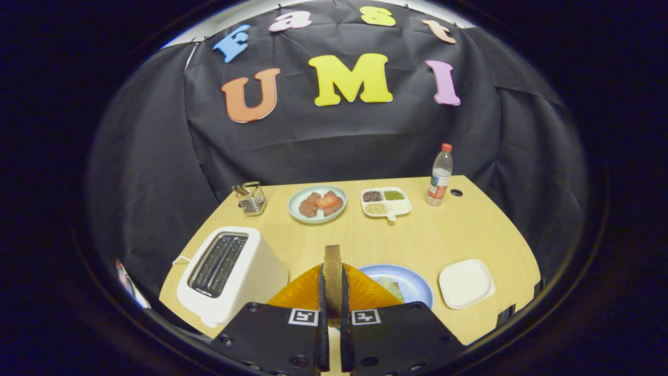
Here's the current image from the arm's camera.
The camera depth at the wooden table at (443, 235) is 391 mm.
From the lens, the divided white dish at (386, 202) is about 529 mm away.
Relative to the camera, the metal utensil holder at (251, 199) sits at a depth of 511 mm.
Between the blue plate at (412, 284) and the bottle at (440, 176), the one that lies farther from the camera is the bottle.
Measured from the camera, the point at (294, 174) is 830 mm away.
